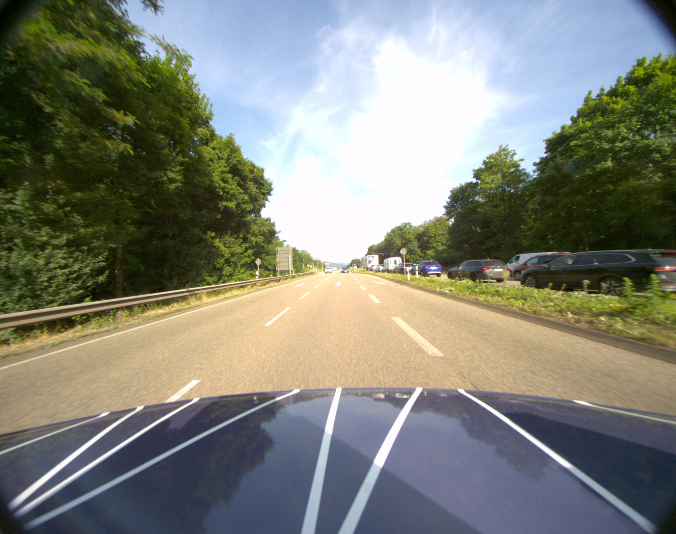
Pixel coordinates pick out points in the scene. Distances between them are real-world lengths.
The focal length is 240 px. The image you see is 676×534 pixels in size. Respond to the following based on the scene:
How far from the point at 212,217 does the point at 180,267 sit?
416cm

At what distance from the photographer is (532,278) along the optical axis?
32.2ft

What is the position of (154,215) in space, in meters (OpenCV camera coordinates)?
(-10.98, -3.19, 14.09)

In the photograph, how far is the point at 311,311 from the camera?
9.14m

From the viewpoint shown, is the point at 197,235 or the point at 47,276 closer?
the point at 47,276

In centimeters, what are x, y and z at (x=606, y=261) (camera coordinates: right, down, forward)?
(819, -25, 727)

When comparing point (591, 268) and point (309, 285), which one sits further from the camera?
point (309, 285)

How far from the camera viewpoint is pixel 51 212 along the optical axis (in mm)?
6410

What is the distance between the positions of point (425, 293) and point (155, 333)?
12.1 m

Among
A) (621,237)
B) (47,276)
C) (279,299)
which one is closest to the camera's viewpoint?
(47,276)

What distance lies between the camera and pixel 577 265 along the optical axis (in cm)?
813

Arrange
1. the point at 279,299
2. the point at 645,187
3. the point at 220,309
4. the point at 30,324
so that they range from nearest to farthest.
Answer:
the point at 30,324
the point at 220,309
the point at 279,299
the point at 645,187

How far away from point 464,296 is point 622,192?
49.0 ft

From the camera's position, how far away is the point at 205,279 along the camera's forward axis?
16.0 m

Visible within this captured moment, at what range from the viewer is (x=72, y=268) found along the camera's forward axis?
7515 mm

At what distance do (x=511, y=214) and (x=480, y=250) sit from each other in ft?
26.1

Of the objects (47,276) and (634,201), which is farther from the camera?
(634,201)

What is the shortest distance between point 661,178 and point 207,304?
2784cm

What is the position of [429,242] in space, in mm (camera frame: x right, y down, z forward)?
(25769, -7852, 67518)

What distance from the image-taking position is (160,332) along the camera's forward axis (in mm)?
6660

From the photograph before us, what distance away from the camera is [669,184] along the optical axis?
1391 cm

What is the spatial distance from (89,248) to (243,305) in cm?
555

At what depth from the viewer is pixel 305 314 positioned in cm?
860
